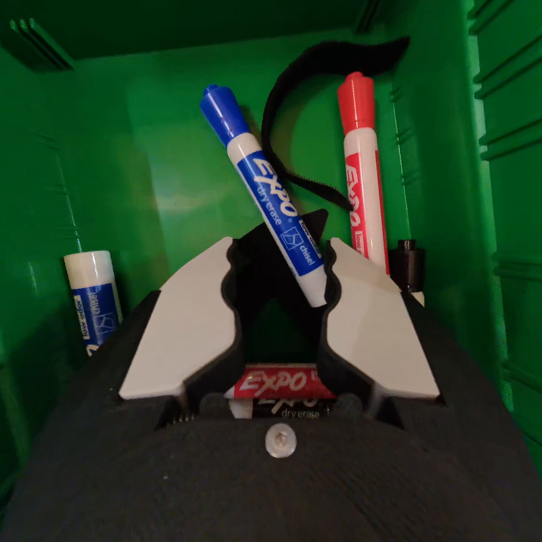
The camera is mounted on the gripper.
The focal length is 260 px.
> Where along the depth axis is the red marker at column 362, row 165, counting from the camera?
Depth: 128 millimetres.
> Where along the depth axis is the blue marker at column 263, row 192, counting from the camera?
Depth: 123 millimetres.
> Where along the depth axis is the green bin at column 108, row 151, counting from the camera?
Depth: 141 millimetres.
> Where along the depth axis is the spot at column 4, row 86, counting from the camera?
Depth: 118 millimetres.
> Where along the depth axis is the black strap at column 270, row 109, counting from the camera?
Depth: 126 millimetres.
